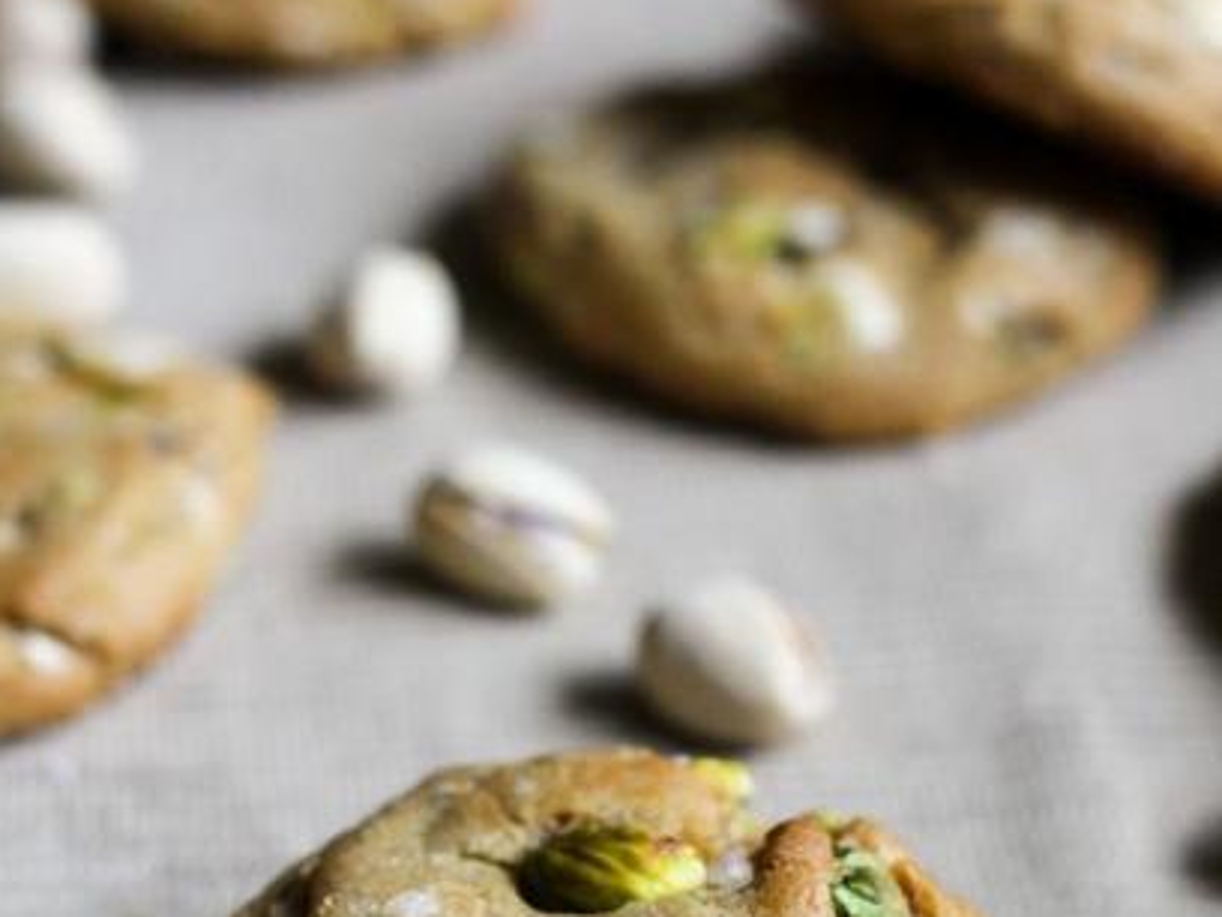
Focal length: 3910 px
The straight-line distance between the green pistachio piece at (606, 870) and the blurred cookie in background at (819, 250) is 117 mm.
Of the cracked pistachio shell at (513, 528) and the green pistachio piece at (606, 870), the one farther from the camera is the cracked pistachio shell.
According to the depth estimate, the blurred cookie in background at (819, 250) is 427 mm from the camera.
